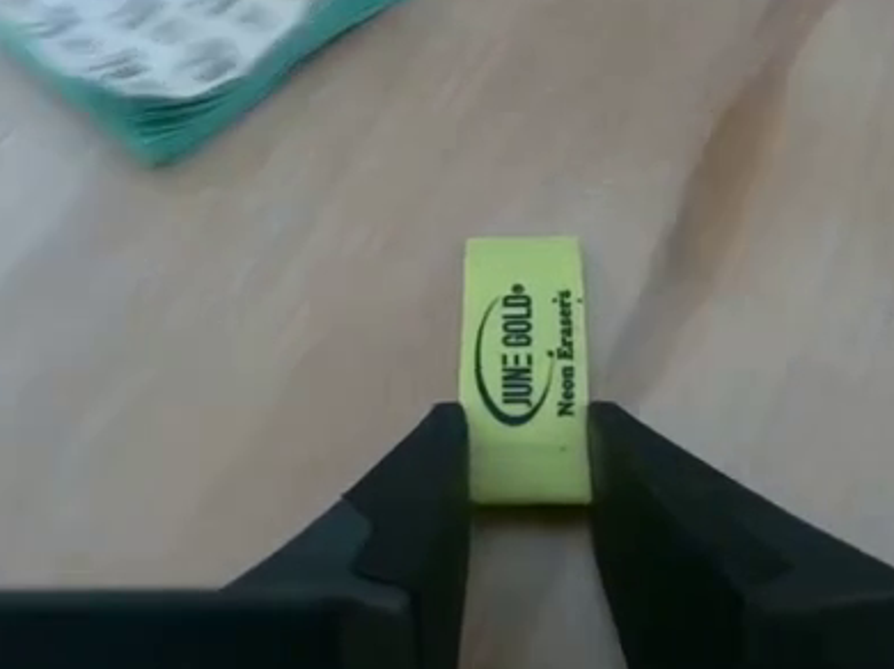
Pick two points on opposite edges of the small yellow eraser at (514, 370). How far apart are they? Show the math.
Actual size ≈ 1.9 cm
Endpoints: (461, 372), (585, 369)
Apparent size = √((585 - 461)² + (372 - 369)²) = 124 px
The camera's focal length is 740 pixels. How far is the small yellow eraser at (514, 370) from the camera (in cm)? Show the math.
Depth = focal length · actual size / apparent size = 740 · 1.9 / 124 = 11.3 cm
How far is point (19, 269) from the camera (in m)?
0.146
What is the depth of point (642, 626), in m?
0.082
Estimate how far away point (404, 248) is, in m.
0.138
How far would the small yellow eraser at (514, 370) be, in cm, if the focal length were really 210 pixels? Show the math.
Depth = focal length · actual size / apparent size = 210 · 1.9 / 124 = 3.2 cm
